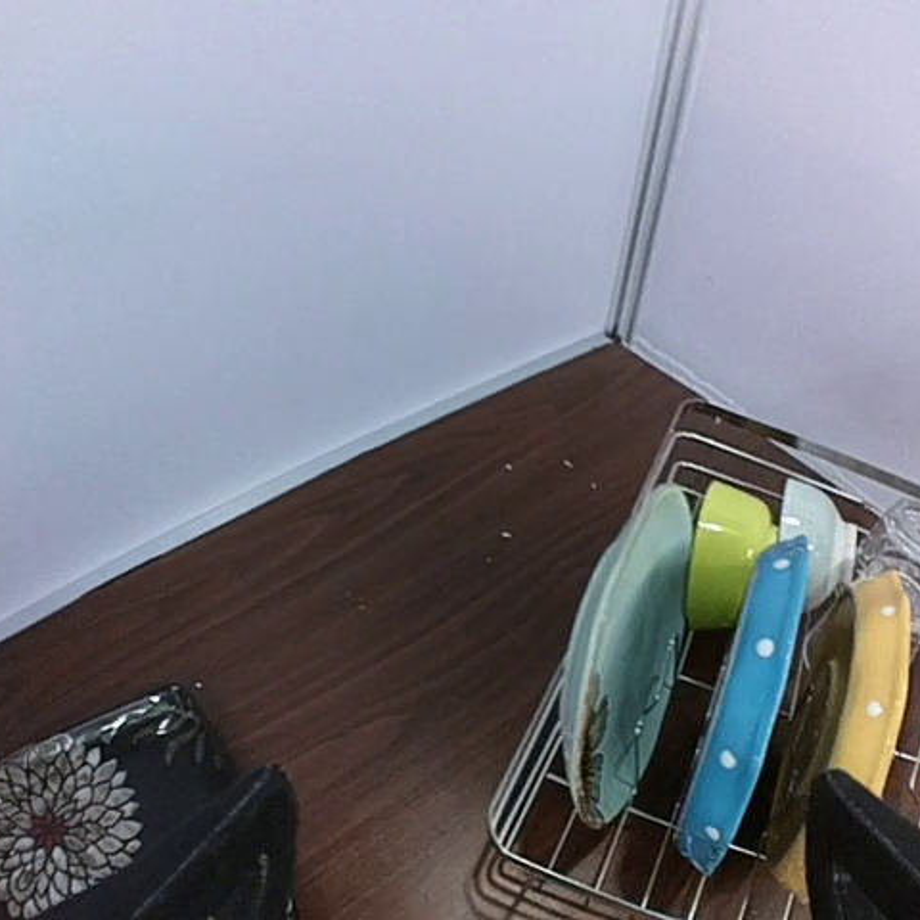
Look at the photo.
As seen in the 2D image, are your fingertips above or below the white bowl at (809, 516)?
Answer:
below
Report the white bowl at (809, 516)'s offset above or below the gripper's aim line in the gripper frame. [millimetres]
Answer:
121 millimetres down
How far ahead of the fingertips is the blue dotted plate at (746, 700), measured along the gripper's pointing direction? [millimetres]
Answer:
~132 millimetres
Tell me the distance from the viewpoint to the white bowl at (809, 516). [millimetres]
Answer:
~446 millimetres
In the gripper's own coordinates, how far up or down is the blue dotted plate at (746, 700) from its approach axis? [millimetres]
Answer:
104 millimetres down
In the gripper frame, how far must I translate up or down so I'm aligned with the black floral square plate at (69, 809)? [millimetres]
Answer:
237 millimetres down
